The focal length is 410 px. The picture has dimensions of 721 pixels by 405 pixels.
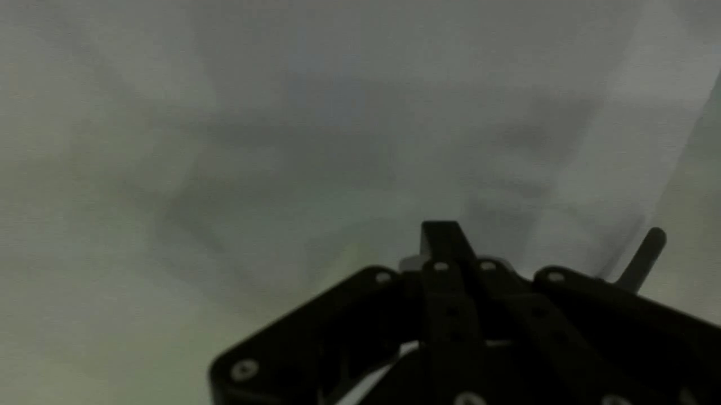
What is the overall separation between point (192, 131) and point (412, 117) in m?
0.117

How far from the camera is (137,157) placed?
214 millimetres

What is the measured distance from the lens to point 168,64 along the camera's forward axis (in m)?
0.197

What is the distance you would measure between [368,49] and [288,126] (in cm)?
5.7

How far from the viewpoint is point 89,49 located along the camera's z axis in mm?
189

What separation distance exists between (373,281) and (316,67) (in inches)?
5.16

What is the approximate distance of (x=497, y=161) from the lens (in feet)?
0.845

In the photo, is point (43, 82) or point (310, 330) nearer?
point (310, 330)

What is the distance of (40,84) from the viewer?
19.0cm

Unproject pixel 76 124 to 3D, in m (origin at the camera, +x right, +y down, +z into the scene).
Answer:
(-0.139, -0.039, 0.200)

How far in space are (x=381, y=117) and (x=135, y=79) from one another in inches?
4.84

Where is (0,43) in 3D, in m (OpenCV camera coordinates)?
(-0.158, -0.070, 0.180)

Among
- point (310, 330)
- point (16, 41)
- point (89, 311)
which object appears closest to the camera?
point (310, 330)

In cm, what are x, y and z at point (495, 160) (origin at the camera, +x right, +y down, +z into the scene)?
(8.3, -2.7, 25.7)

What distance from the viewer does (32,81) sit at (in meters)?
0.188

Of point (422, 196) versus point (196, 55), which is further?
point (422, 196)

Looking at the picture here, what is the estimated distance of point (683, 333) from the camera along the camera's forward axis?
0.096m

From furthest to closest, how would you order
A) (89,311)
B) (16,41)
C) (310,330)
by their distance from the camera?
(89,311) → (16,41) → (310,330)

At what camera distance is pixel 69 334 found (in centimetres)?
23.8

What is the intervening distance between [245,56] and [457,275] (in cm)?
14.8

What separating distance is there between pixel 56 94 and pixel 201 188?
0.077 meters

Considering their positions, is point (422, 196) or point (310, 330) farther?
point (422, 196)

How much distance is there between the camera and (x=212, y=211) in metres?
0.234
